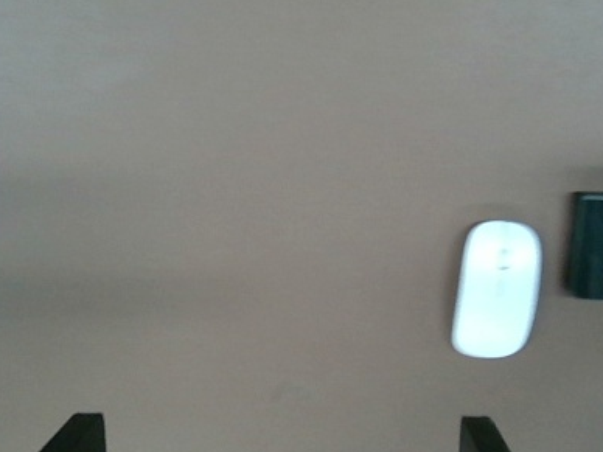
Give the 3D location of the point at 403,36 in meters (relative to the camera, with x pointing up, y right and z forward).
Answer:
(0.141, 0.076, 0.445)

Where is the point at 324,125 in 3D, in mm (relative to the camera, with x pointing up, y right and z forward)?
(77, 18, 462)

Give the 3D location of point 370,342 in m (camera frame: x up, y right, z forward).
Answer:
(-0.096, 0.058, 0.498)

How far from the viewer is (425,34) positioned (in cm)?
44.4

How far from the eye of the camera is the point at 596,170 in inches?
18.02

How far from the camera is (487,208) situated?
469 mm

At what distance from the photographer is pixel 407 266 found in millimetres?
482

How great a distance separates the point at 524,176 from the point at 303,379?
0.244 m

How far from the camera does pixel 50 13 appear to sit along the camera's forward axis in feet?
1.495

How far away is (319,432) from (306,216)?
190 mm

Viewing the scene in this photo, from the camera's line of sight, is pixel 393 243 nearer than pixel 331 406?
Yes

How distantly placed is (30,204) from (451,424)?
0.393 metres

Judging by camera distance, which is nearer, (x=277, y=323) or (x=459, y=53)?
(x=459, y=53)

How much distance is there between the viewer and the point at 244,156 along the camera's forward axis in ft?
1.545

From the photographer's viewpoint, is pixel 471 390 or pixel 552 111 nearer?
pixel 552 111

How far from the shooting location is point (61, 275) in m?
0.500

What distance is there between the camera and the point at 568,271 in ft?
1.559

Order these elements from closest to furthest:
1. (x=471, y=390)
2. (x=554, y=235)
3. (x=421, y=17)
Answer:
(x=421, y=17), (x=554, y=235), (x=471, y=390)

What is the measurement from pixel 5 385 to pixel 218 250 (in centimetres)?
22.6

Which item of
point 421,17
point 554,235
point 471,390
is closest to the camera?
point 421,17

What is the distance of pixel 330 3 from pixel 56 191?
260 mm

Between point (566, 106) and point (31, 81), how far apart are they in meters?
0.410

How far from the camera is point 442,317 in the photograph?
19.28 inches
